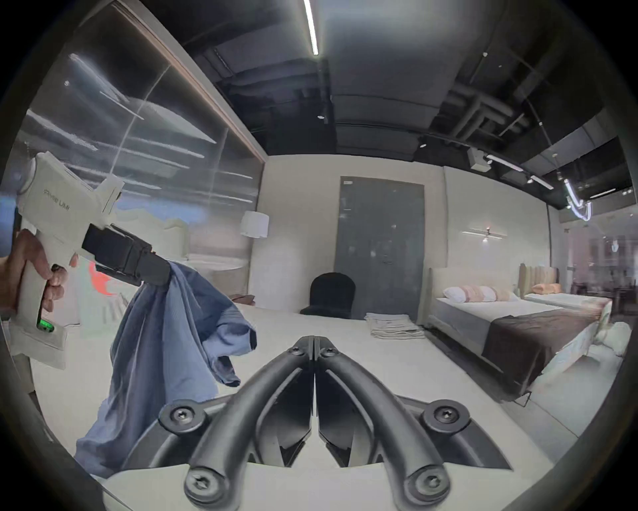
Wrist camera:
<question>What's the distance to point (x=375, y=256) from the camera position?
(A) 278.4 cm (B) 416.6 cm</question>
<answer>A</answer>
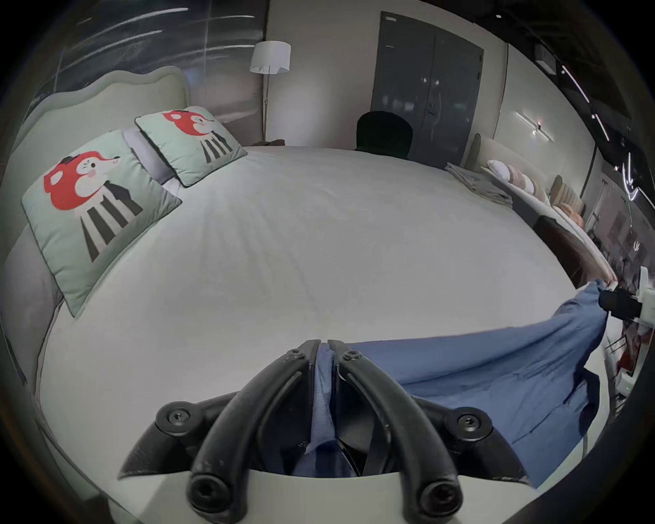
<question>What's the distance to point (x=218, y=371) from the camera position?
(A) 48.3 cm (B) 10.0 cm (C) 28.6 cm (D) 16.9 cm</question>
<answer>D</answer>
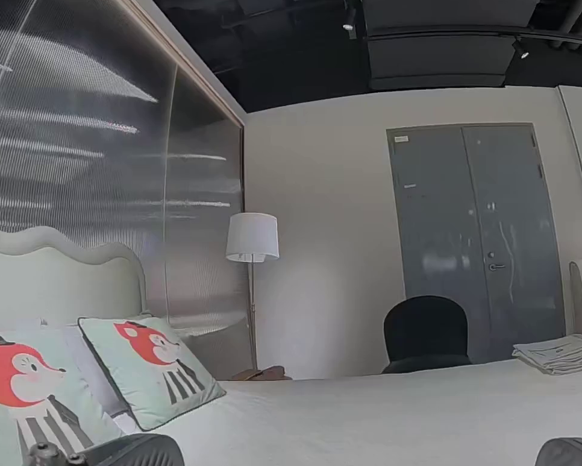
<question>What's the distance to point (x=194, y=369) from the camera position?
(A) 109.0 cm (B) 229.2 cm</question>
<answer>A</answer>
